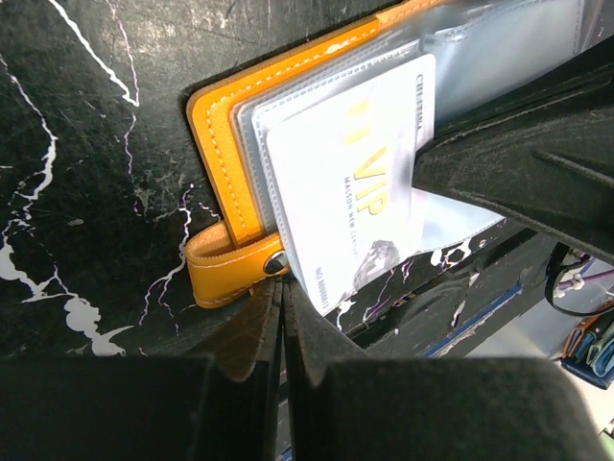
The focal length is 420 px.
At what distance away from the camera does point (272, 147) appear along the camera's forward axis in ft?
0.345

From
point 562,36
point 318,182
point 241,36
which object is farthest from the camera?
point 562,36

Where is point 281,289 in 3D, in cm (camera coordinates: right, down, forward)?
(-0.8, 1.8, 12.7)

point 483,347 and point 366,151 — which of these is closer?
point 366,151

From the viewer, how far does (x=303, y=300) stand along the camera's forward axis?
11.6 centimetres

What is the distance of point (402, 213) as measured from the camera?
15.6 cm

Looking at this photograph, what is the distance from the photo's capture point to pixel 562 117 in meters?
0.114

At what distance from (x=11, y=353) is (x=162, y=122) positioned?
7.3cm

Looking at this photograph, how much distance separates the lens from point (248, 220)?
121 millimetres

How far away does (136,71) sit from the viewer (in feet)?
0.282

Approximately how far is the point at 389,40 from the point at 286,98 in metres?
0.038

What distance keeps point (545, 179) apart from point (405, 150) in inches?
1.70

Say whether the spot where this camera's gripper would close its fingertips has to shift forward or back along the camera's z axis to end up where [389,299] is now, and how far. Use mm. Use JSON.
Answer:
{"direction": "forward", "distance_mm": 74}

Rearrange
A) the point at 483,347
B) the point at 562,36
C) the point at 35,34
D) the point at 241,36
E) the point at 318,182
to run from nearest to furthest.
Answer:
the point at 35,34 → the point at 241,36 → the point at 318,182 → the point at 562,36 → the point at 483,347

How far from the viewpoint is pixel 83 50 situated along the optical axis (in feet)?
0.256

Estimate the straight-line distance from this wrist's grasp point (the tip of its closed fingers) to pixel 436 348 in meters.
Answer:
0.219

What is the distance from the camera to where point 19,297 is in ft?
0.318

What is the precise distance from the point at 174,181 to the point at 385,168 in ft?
0.219

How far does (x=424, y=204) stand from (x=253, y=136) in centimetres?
8.3

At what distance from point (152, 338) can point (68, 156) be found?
0.068 meters

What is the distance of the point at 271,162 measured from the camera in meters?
0.108

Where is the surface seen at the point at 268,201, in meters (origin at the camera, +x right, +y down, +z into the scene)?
(-0.011, -0.008, 0.119)

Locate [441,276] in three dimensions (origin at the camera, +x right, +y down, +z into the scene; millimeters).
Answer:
(82, 28, 256)

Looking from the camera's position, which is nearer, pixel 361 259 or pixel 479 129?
pixel 479 129

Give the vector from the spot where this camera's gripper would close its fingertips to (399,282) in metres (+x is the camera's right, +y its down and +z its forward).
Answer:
(0.057, 0.008, 0.069)

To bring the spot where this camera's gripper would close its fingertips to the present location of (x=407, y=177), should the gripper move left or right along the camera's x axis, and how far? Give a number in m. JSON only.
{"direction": "right", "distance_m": 0.044}
